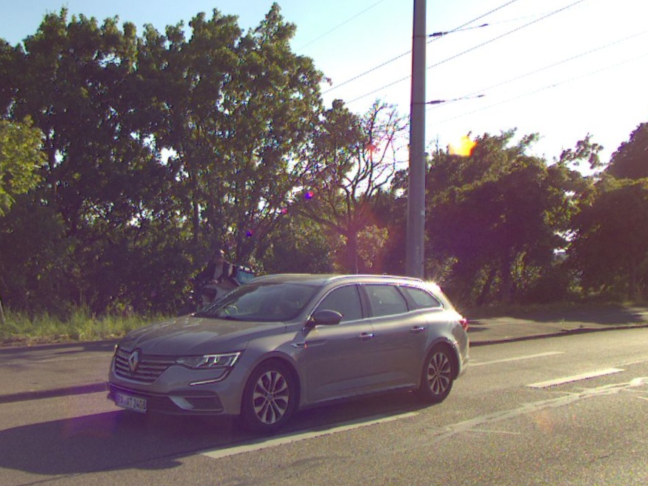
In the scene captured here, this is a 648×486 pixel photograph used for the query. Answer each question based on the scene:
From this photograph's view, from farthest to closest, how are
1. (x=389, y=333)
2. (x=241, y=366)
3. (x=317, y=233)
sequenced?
1. (x=317, y=233)
2. (x=389, y=333)
3. (x=241, y=366)

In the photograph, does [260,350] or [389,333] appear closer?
[260,350]

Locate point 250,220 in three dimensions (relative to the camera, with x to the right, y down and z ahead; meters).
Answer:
(-2.20, -0.65, 21.89)

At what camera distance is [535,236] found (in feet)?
86.3

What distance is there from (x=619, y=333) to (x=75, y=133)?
578 inches

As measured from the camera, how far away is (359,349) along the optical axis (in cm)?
779

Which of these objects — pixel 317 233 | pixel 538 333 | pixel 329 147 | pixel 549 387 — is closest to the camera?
pixel 549 387

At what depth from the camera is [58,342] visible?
11.4m

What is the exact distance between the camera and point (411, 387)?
8.74 m

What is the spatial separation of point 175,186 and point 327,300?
53.3ft

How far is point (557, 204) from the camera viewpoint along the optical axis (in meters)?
24.8

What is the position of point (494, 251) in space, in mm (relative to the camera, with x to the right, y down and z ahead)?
(5500, 292, 26185)

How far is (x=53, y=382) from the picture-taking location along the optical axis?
829 centimetres

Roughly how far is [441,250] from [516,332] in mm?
11048

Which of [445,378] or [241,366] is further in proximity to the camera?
[445,378]

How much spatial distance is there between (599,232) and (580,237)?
1112 mm

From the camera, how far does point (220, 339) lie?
6688 mm

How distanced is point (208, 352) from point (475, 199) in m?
19.1

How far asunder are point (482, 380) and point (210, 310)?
4.18 meters

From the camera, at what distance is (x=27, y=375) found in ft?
28.2

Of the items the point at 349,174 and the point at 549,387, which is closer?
the point at 549,387

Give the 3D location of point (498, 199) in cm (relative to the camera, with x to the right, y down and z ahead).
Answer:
(538, -132, 2515)

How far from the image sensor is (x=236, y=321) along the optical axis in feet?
23.8
